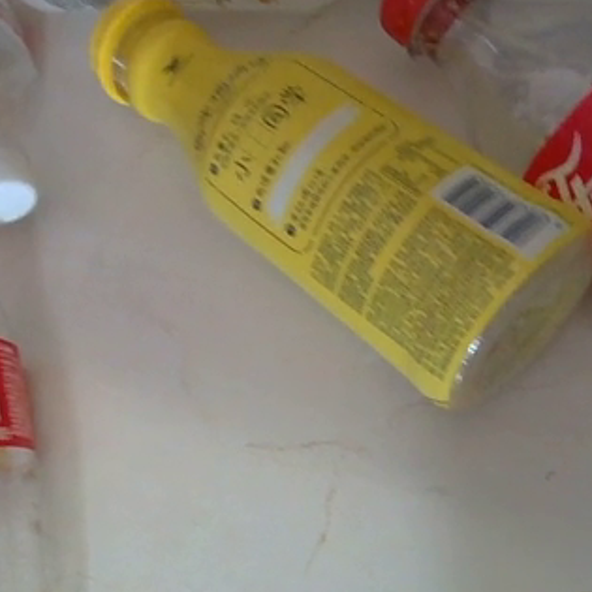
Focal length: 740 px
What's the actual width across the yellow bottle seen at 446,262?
0.060 m
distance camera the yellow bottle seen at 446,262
0.197 m
